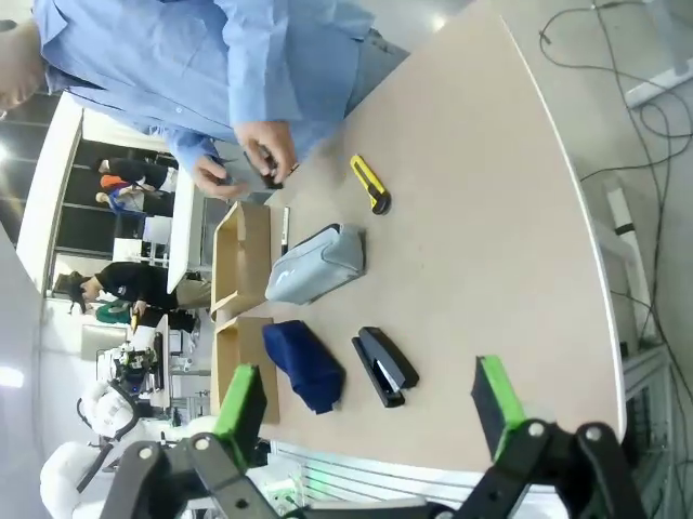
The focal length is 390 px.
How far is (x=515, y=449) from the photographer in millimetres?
86

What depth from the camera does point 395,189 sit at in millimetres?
567

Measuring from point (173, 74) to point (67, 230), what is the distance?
5484mm

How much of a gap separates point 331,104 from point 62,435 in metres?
5.967

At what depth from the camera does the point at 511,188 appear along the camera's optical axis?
0.398 m

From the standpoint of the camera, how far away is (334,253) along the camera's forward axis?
1.861 feet

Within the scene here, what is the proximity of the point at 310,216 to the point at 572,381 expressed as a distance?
1.916 ft

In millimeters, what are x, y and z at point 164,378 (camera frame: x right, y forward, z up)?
(-1182, 2258, -726)

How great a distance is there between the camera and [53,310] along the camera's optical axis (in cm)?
462.6

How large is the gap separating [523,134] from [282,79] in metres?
0.349

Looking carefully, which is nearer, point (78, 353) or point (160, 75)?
point (160, 75)

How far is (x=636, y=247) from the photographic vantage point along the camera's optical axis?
3.039ft

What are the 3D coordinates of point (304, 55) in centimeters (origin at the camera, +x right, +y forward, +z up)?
(-7.6, 63.0, 38.2)

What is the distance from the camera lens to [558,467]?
0.282 feet

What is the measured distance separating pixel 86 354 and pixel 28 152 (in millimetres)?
3159

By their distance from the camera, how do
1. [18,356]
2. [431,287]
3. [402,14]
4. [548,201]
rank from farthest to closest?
1. [18,356]
2. [402,14]
3. [431,287]
4. [548,201]

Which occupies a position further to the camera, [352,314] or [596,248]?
[352,314]

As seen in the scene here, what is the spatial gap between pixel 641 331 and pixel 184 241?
2.058m

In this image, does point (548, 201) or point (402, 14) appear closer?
point (548, 201)

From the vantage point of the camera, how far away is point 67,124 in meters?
4.703

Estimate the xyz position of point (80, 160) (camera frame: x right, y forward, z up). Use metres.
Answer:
(-4.084, 4.844, 1.631)

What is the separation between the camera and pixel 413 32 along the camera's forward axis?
1.659m

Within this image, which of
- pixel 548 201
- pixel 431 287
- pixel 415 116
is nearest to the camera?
pixel 548 201
